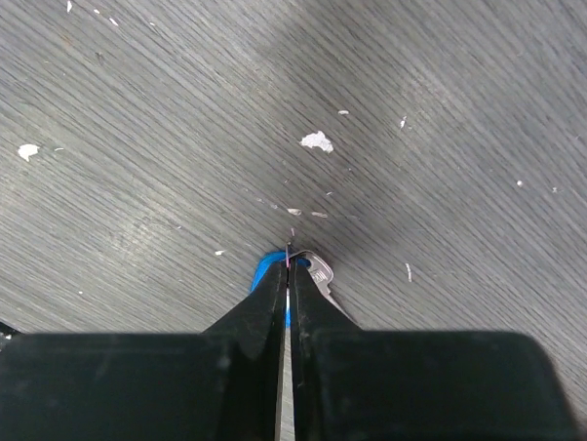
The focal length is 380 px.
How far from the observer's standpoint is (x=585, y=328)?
0.158 meters

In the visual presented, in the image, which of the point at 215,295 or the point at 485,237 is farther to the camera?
the point at 215,295

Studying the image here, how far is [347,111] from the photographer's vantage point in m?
0.119

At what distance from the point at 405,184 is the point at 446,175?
13 mm

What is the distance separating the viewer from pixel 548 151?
4.68 inches

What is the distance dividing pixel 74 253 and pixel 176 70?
3.87 inches

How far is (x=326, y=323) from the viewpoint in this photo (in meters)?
0.086

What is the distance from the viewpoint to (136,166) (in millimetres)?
138

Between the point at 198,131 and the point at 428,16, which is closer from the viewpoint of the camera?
the point at 428,16

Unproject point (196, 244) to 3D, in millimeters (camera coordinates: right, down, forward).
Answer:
(-40, 10, 156)

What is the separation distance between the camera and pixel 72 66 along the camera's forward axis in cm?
12.1

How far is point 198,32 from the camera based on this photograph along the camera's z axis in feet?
0.364

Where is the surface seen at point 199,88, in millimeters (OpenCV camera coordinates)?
(-29, -41, 120)

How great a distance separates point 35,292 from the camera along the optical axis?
0.185 meters

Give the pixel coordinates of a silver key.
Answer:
[319,273]

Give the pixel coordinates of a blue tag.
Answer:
[263,268]

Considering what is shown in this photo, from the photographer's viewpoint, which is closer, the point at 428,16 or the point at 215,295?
the point at 428,16

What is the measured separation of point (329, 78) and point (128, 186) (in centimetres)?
8.4

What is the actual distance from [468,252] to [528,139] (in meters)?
0.046
